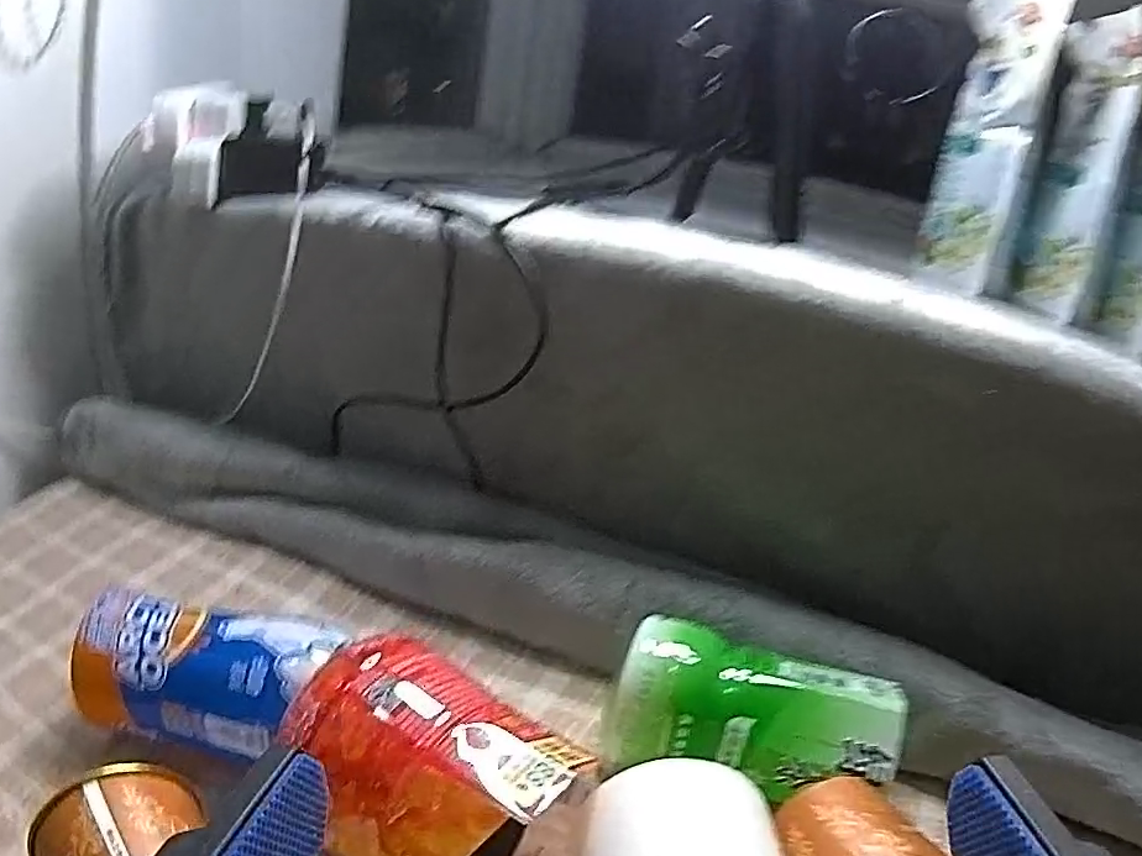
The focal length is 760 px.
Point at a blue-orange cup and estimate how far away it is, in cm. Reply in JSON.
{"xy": [195, 677], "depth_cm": 26.4}
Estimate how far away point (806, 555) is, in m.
0.367
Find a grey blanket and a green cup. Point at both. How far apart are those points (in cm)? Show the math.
Grey blanket: pixel (813, 479), depth ≈ 34.9 cm
Green cup: pixel (752, 708), depth ≈ 29.5 cm
Gap across the image ≈ 10.2 cm
Depth gap = 34.9 - 29.5 = 5.4 cm
Distance = √(gap across the image² + depth gap²) = √(10.2² + 5.4²) = 11.5 cm
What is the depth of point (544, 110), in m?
1.033
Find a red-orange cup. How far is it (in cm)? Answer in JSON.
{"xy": [430, 794], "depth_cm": 21.8}
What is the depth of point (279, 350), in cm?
42.6
